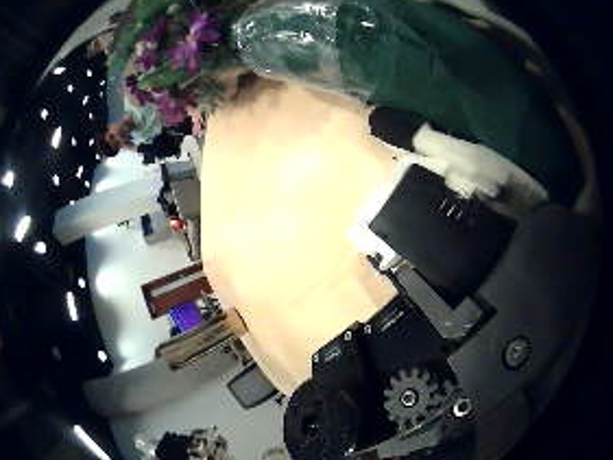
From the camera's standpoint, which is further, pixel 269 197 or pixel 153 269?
pixel 153 269

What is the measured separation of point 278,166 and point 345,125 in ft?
0.264

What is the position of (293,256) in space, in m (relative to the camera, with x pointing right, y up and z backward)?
(-0.014, -0.029, -0.181)

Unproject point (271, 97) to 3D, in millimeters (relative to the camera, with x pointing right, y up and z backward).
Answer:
(-34, 134, -135)

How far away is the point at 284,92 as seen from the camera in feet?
0.405

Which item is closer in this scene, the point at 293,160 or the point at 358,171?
the point at 358,171

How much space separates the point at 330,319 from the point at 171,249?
4.891 meters

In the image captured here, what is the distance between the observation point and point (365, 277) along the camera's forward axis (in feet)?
0.406

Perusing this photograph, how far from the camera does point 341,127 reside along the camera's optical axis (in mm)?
102

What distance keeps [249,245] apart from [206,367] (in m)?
2.649

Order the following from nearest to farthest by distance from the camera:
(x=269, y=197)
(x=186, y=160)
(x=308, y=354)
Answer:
(x=269, y=197)
(x=308, y=354)
(x=186, y=160)

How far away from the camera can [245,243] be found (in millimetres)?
265

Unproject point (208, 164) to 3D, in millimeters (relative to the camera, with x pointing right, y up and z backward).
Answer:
(-209, 140, -305)

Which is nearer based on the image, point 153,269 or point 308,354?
point 308,354

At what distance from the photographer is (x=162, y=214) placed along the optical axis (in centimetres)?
330.6

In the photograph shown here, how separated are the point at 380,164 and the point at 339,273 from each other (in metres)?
0.094

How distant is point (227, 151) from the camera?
227mm

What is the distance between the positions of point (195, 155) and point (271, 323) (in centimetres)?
352.2

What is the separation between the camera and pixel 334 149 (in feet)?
0.365

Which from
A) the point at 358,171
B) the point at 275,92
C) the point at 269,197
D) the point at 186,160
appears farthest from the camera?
the point at 186,160

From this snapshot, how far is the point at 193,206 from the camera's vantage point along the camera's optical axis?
2.476 m

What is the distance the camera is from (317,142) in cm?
11.9

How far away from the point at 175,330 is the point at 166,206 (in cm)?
247.0
